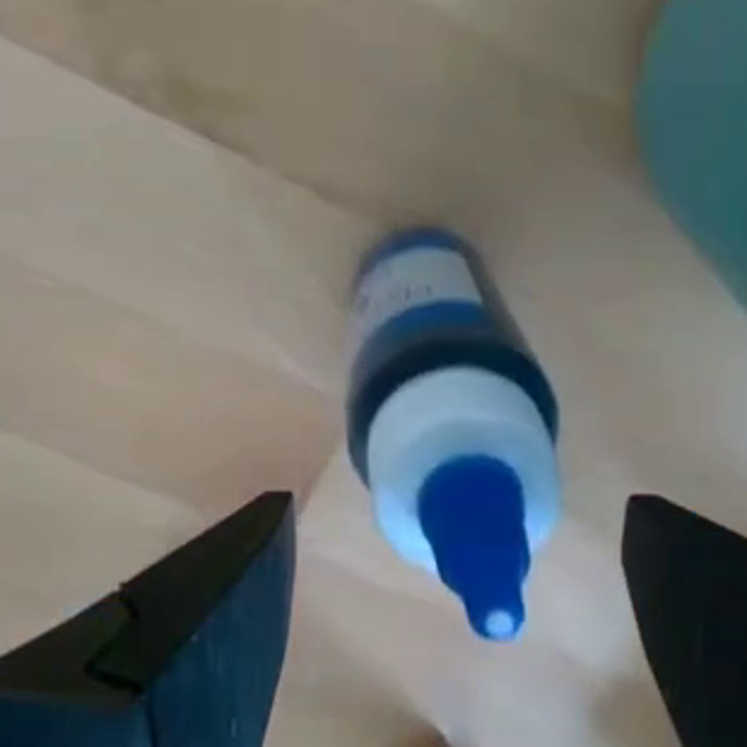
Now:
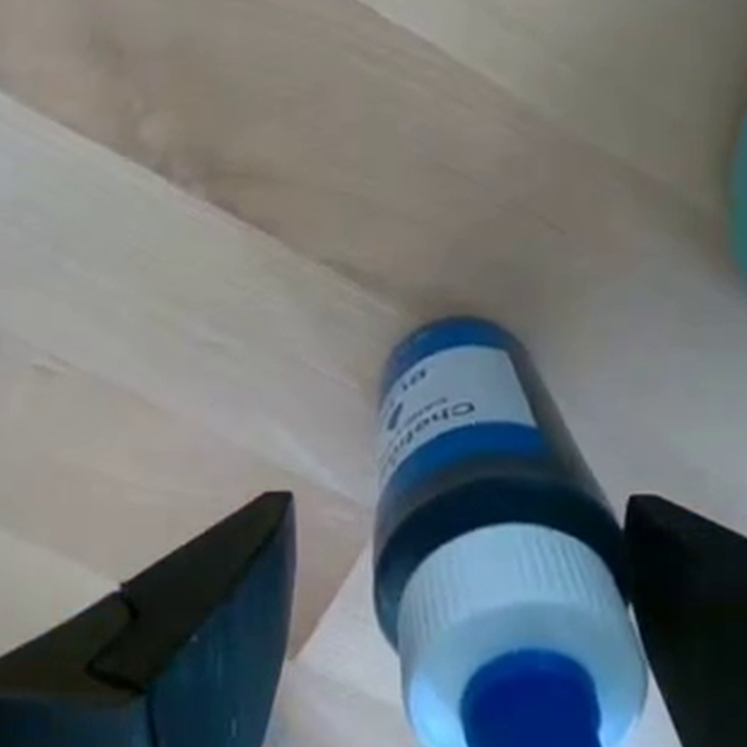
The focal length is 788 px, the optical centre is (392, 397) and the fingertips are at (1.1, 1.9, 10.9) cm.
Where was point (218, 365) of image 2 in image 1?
[202, 277]
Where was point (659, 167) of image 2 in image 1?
[579, 74]
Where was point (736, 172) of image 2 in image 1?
[641, 73]
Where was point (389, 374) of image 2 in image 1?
[357, 280]
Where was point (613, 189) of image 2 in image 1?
[541, 97]
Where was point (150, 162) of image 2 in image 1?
[128, 93]
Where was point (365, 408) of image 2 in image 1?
[336, 311]
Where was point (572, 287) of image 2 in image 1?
[511, 193]
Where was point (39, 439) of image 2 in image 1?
[45, 352]
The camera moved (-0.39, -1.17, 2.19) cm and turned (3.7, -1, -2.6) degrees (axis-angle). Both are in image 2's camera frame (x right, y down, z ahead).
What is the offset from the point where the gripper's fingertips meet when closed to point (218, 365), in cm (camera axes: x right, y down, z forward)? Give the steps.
Match in image 1: (202, 277)
Lens distortion: small
Without the rotation = (202, 277) rotated by (-3.7, 1, 2.6) degrees = (222, 321)
Disparity in y = 321 - 365 = -44 px
Pixels from centre = 321 - 397 = -76 px
Depth = (focal length * move down - pixels from centre * move ahead) / disparity = (788 * (-1.17) - (-76) * 2.19) / (-44) = (-921.96 - (-166.44)) / (-44) = -755.52 / (-44) = 17.2 cm
Right of the camera = (x - centre x) * depth / focal length = (218 - 392) * 17.2 / 788 = -3.8 cm
Down from the camera = (y - centre y) * depth / focal length = (365 - 397) * 17.2 / 788 = -0.7 cm
Offset = (right, down, depth) - fingertips = (-3.8, -0.7, 17.2) - (1.1, 1.9, 10.9) = (-4.9, -2.6, 6.3) cm
Between the fingers? no
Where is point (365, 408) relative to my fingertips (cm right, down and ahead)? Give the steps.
Match in image 1: (336, 311)
Lens distortion: small
Without the rotation = (336, 311) rotated by (-3.7, 1, 2.6) degrees = (353, 360)
Disparity in y = 360 - 408 = -48 px
Pixels from centre = 360 - 397 = -37 px
Depth = (focal length * move down - pixels from centre * move ahead) / disparity = (788 * (-1.17) - (-37) * 2.19) / (-48) = (-921.96 - (-81.03)) / (-48) = -840.93 / (-48) = 17.5 cm
Right of the camera = (x - centre x) * depth / focal length = (365 - 392) * 17.5 / 788 = -0.6 cm
Down from the camera = (y - centre y) * depth / focal length = (408 - 397) * 17.5 / 788 = 0.2 cm
Offset = (right, down, depth) - fingertips = (-0.6, 0.2, 17.5) - (1.1, 1.9, 10.9) = (-1.7, -1.7, 6.6) cm
Between the fingers? no
